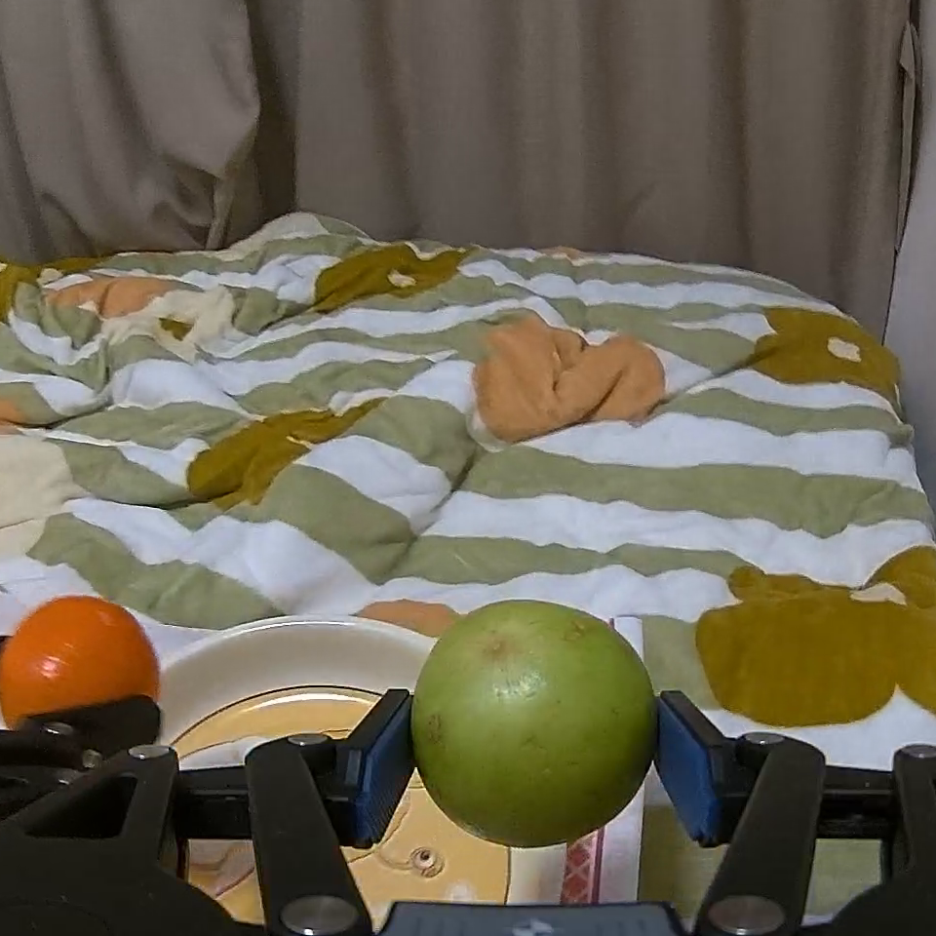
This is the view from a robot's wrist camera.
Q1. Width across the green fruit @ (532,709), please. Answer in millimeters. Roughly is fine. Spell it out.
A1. Forty-two millimetres

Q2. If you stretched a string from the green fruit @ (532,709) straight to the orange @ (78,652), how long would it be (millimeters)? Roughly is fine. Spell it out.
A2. One hundred forty-eight millimetres

